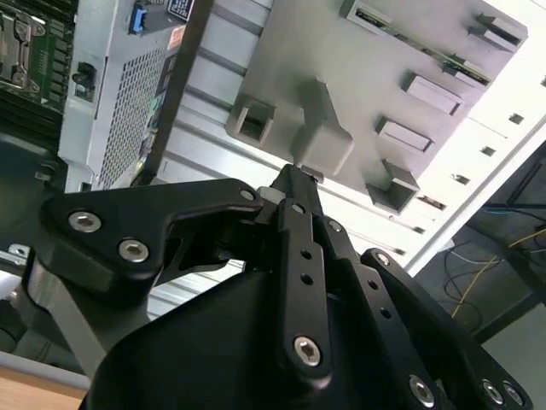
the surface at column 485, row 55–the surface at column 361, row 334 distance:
0.33 m
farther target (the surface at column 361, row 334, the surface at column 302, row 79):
the surface at column 302, row 79
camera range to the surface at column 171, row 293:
0.49 m
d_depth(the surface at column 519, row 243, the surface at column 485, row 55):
1.09 m
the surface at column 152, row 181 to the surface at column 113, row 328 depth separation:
0.33 m
